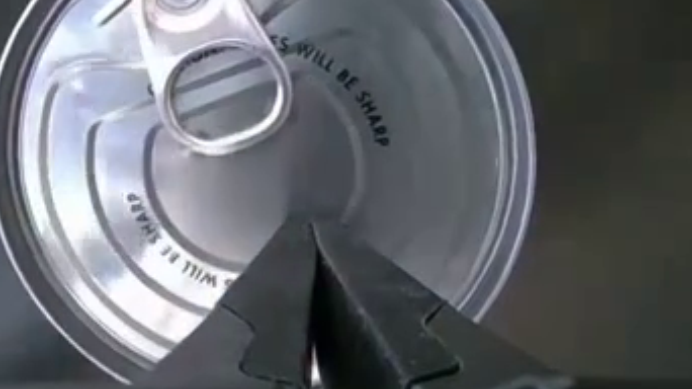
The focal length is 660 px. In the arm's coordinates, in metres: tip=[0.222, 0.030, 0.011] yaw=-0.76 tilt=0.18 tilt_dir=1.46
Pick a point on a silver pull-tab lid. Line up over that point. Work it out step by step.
Silver pull-tab lid: at (193, 11)
Spot straight below the gripper: (320, 213)
Error right in the image ≈ -0.023 m
Error up in the image ≈ 0.040 m
Image right, in the arm's axes = (cos(yaw), sin(yaw)) = (cos(-0.76), sin(-0.76)) = (0.725, -0.689)
Image up, in the arm's axes = (-sin(yaw), cos(yaw)) = (0.689, 0.725)
Move = error right × image right + error up × image up = -0.023 × (0.725, -0.689) + 0.040 × (0.689, 0.725) = (0.011, 0.045) m
Goal = tip + move = (0.222, 0.030) + (0.011, 0.045) = (0.233, 0.075) m
Distance to move = √(0.011² + 0.045²) = 0.046 m
Already lined up (within 0.02 m)? 0.046 ≥ 0.02, so no
